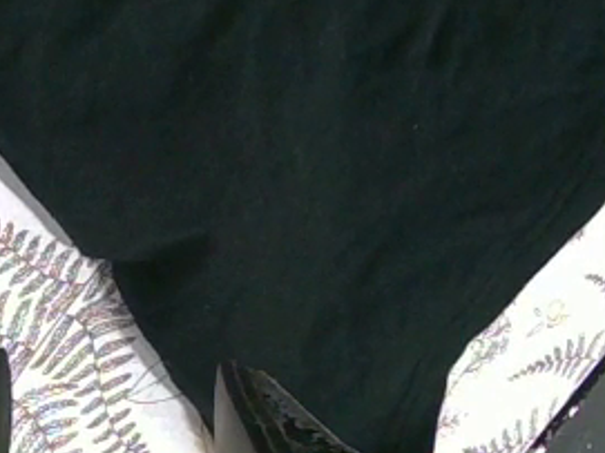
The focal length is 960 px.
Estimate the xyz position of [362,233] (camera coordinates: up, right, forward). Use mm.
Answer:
(-2, 15, 268)

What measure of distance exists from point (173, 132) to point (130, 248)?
0.031 m

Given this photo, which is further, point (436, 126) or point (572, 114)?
point (572, 114)

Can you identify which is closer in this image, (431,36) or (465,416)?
(431,36)

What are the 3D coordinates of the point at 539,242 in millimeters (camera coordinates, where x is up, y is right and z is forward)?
(-5, 69, 306)

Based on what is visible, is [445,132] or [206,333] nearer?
[206,333]

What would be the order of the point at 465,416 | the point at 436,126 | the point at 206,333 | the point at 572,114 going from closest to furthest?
the point at 206,333 < the point at 436,126 < the point at 572,114 < the point at 465,416

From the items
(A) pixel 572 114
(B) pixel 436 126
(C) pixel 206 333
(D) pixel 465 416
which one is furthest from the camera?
(D) pixel 465 416

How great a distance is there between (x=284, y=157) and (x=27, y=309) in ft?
0.236

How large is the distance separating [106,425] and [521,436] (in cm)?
16.6

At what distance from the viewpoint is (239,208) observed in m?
0.232

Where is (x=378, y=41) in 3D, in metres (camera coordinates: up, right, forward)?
(0.046, 0.017, 0.250)

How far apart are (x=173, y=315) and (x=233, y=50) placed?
0.217ft

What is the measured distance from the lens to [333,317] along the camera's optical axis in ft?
0.891

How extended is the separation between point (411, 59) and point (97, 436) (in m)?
0.128

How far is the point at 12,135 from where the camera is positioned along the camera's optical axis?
191mm

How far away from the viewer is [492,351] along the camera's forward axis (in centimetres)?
33.0

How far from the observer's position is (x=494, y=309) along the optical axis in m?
0.305

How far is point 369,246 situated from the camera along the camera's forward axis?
10.72 inches

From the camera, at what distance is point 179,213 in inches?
8.65

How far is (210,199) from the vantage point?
0.224 m

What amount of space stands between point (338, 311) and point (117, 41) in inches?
4.24

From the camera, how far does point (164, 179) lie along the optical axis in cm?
21.2
